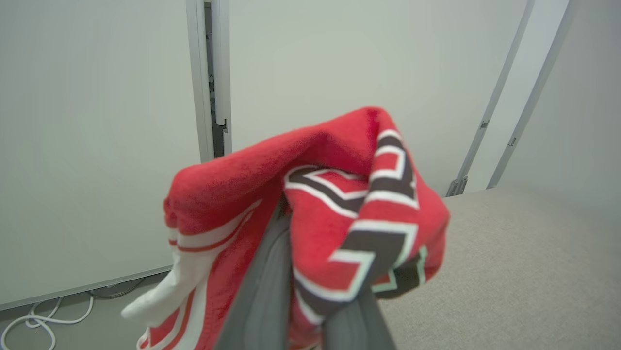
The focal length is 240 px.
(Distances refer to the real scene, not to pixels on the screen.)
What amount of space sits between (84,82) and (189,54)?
188mm

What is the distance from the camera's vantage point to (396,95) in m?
0.696

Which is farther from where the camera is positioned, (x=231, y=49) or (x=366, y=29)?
(x=366, y=29)

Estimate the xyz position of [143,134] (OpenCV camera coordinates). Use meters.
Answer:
(-0.343, -0.082, 0.484)

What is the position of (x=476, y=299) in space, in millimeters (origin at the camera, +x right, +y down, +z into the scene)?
(250, 185, 339)

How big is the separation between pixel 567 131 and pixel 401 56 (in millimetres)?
608

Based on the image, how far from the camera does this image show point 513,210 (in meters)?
0.608

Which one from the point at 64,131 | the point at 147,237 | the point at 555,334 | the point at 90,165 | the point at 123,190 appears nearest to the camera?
the point at 555,334

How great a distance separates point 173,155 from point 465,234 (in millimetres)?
654

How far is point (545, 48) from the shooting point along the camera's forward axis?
2.347 ft

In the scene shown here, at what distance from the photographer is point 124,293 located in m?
0.650

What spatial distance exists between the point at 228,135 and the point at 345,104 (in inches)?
12.54

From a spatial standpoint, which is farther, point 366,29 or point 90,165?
point 366,29

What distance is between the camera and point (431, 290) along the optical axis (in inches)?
13.59

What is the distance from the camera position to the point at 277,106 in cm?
57.2

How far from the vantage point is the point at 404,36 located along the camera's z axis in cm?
61.0

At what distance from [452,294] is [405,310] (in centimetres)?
8.9

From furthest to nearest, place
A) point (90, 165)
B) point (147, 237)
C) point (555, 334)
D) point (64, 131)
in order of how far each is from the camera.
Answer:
1. point (147, 237)
2. point (90, 165)
3. point (64, 131)
4. point (555, 334)

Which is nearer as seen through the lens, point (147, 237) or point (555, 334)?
point (555, 334)

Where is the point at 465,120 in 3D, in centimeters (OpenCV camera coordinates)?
(60.3, -20.6, 88.7)

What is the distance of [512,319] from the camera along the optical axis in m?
0.313

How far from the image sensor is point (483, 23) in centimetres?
68.7

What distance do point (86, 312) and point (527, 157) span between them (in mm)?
1469
